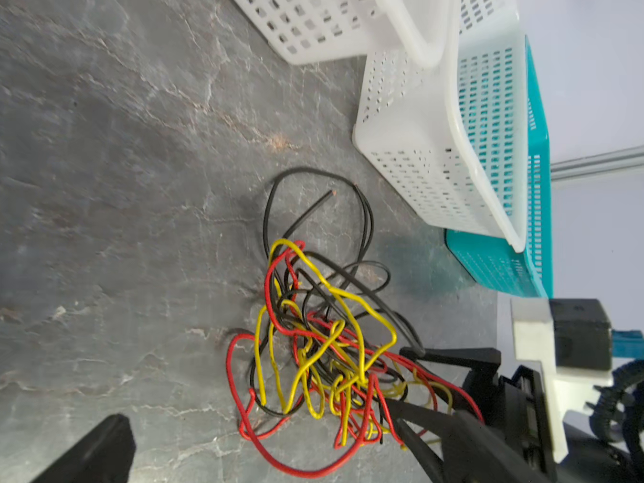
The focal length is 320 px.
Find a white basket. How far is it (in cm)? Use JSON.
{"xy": [324, 14], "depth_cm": 19.0}
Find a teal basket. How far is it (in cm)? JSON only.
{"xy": [515, 273], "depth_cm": 45.9}
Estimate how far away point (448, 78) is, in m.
0.214
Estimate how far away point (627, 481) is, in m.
0.198
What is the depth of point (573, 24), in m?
0.498
